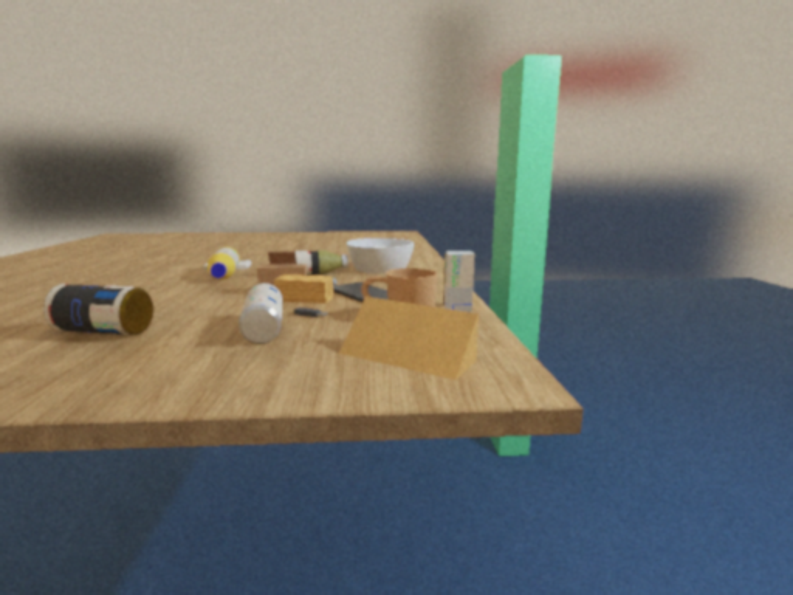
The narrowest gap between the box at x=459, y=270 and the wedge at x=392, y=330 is 9.3 centimetres.
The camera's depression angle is 14 deg.
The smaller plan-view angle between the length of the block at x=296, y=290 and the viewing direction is 81 deg.
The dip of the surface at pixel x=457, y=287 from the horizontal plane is 90 deg.
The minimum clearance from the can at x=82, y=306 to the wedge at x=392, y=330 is 28.6 centimetres.
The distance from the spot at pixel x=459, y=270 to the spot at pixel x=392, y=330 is 14.7 centimetres.
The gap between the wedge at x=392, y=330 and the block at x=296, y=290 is 19.9 centimetres.
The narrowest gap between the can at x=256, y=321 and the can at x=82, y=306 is 12.4 centimetres.
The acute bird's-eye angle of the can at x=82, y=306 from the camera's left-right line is 10 deg.
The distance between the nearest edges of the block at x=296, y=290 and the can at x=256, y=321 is 8.1 centimetres.
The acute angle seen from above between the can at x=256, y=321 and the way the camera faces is 13 deg.
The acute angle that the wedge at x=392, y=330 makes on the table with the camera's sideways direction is 30 deg.
